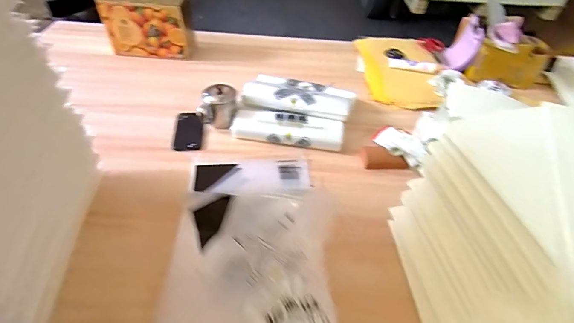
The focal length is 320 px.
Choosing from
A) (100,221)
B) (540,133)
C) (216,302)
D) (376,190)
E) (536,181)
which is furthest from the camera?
(376,190)

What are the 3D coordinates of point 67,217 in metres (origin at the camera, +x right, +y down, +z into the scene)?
(-0.375, 0.096, 0.555)

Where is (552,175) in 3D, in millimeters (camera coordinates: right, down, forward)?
(315, 17, 385)

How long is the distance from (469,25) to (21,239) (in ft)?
4.298

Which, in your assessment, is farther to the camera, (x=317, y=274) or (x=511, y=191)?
(x=317, y=274)

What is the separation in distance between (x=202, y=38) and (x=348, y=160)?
66.4 centimetres

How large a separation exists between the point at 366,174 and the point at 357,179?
2.8 centimetres

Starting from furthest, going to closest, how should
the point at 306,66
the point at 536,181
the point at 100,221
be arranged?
the point at 306,66 → the point at 100,221 → the point at 536,181

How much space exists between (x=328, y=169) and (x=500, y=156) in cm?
41.7

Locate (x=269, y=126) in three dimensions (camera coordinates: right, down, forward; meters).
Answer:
(-0.047, -0.093, 0.854)

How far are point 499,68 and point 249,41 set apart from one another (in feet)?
2.704

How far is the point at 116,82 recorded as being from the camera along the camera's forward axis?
0.999m

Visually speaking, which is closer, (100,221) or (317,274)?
(317,274)

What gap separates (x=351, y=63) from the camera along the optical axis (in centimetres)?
113.2

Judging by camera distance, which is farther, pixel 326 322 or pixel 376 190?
pixel 376 190

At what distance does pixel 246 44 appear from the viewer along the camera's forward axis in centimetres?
114.5

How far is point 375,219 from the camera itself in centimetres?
71.2

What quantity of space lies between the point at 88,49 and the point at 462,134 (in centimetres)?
111.3

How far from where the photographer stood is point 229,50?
1136 mm

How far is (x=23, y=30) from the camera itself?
1.536 feet

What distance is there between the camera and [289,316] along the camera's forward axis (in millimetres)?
401

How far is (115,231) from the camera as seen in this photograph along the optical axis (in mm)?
655

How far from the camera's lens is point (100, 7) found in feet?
3.183
